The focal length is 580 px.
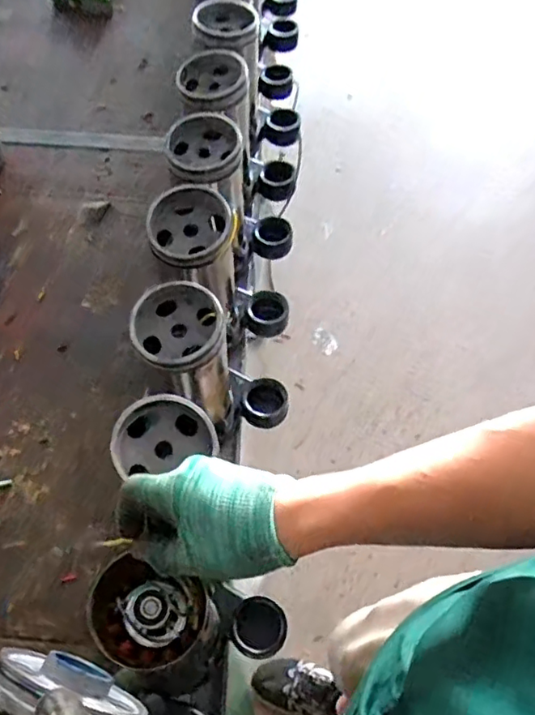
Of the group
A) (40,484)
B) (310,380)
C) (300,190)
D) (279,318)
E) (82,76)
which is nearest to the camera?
(40,484)

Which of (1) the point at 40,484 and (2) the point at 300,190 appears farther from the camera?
(2) the point at 300,190

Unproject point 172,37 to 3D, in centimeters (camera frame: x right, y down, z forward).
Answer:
(-16.2, -53.5, 102.3)

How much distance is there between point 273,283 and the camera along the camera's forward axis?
167.2 cm

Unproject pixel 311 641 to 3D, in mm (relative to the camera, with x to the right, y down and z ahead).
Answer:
(101, 650, 1294)

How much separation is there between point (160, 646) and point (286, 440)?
3.519 feet

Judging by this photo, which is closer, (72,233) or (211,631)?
(211,631)

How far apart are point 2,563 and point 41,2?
979 mm

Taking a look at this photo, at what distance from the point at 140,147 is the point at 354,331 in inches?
36.62

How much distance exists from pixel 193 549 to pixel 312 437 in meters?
1.17

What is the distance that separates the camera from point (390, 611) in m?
0.63

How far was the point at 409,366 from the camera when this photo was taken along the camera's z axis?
5.572ft

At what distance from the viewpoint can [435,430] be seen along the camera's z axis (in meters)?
1.67

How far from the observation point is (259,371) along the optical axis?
1.59 metres

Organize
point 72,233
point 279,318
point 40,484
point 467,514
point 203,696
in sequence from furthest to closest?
1. point 72,233
2. point 279,318
3. point 40,484
4. point 203,696
5. point 467,514

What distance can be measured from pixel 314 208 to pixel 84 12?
0.97 m

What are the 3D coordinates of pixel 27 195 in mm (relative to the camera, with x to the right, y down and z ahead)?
(-354, -237, 861)

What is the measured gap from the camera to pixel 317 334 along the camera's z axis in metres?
1.70

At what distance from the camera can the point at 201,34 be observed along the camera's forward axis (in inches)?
31.21

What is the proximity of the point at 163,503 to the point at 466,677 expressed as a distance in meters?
0.21

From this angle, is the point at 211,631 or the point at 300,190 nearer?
the point at 211,631

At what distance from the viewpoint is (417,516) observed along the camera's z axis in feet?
1.25

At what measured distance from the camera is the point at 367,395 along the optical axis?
1638mm
